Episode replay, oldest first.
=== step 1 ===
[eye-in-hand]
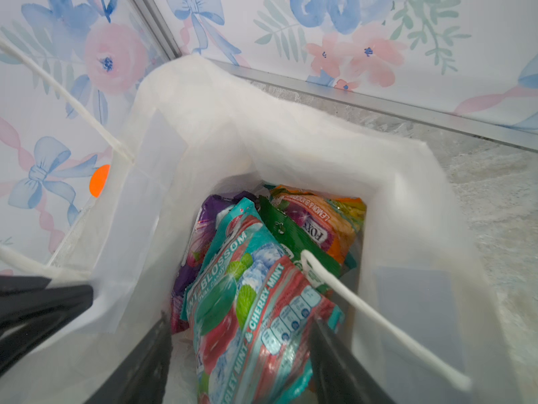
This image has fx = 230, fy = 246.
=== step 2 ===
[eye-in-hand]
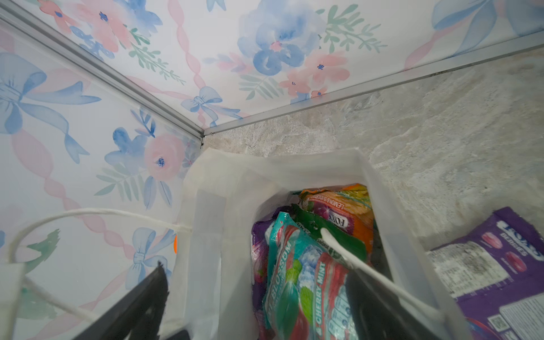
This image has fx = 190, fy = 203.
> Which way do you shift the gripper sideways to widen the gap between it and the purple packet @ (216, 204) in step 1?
Right.
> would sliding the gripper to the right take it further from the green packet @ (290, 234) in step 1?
No.
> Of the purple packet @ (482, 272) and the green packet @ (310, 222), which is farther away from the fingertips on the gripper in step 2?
The purple packet.
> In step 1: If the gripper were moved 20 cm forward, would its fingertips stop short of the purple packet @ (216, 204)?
No.
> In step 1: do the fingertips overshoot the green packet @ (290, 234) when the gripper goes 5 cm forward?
No.
